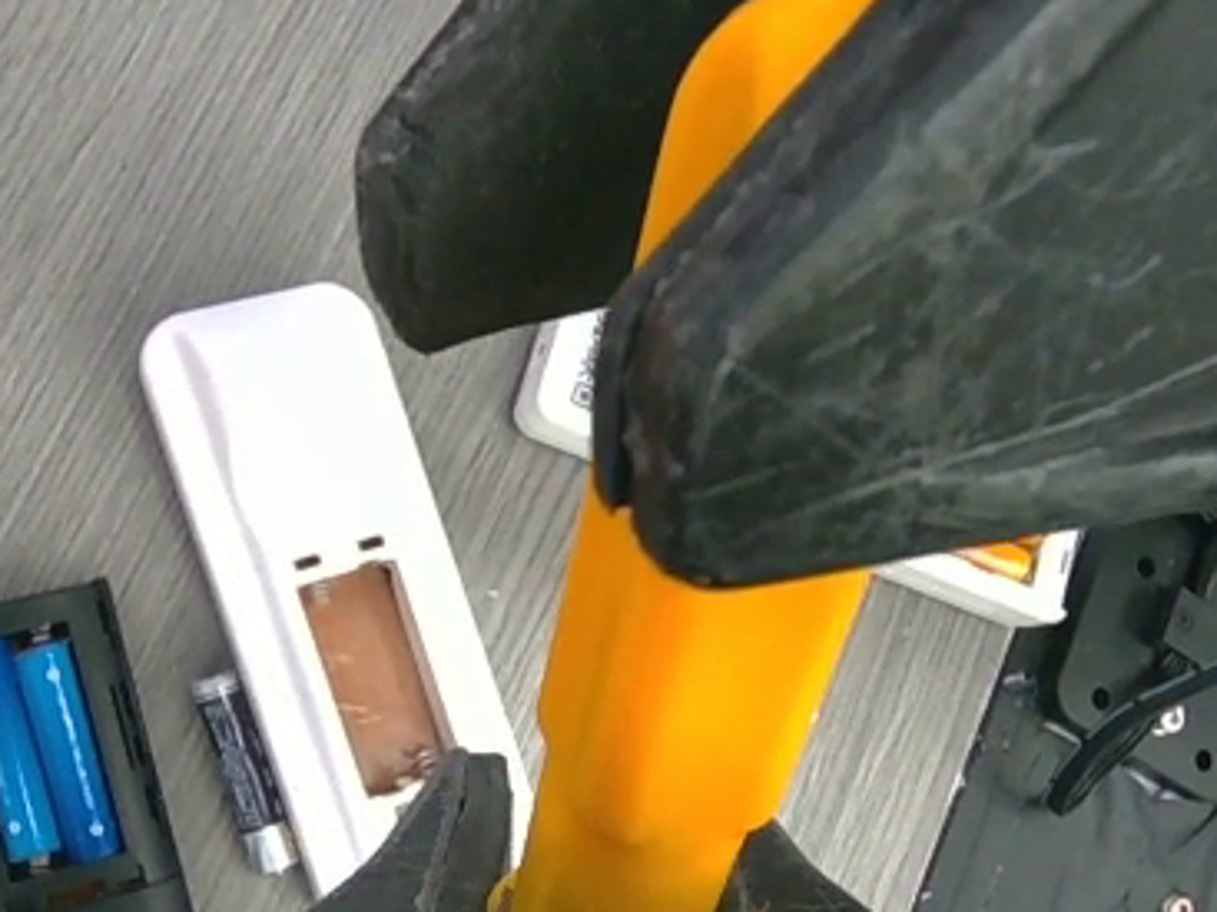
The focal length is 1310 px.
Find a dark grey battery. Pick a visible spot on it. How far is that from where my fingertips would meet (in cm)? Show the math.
Where the fingertips would meet: pixel (593, 780), depth ≈ 14.9 cm
Dark grey battery: pixel (227, 711), depth ≈ 26.6 cm
Ahead = object depth - fingertip depth = 26.6 - 14.9 = 11.7 cm
Right of the fingertips ≈ -7.8 cm
Down from the fingertips ≈ 0.0 cm
Total distance = √(ahead² + right² + down²) = √(11.7² + (-7.8)² + 0.0²) = 14.1 cm
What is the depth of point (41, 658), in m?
0.247
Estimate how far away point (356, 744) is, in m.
0.270
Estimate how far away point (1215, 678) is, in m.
0.318
